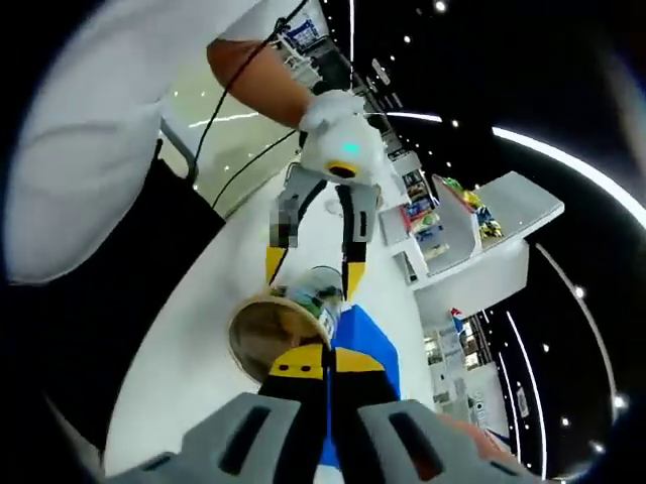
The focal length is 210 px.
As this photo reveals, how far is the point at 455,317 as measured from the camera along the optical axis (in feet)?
7.799

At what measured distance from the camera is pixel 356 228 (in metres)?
0.226

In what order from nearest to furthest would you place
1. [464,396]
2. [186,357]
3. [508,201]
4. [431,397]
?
[186,357]
[431,397]
[508,201]
[464,396]

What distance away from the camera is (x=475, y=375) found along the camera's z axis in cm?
465.1

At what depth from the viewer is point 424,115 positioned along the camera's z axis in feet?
13.453

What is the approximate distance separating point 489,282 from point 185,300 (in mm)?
3380

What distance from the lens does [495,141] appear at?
231.9cm

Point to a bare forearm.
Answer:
(264, 83)

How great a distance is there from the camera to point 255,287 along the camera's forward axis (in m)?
0.238

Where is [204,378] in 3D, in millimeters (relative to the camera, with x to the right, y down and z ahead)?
(-111, 116, 128)

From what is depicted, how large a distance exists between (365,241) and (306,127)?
0.433ft

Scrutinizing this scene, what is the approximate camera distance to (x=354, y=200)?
222 millimetres

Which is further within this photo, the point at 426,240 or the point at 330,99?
the point at 426,240

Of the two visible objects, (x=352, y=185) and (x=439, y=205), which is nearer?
(x=352, y=185)

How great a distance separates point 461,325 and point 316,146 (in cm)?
301.1

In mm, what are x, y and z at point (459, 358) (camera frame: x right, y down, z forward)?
(1490, 1378, 1927)

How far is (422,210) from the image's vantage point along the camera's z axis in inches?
48.58

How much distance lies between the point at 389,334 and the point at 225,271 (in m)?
0.527
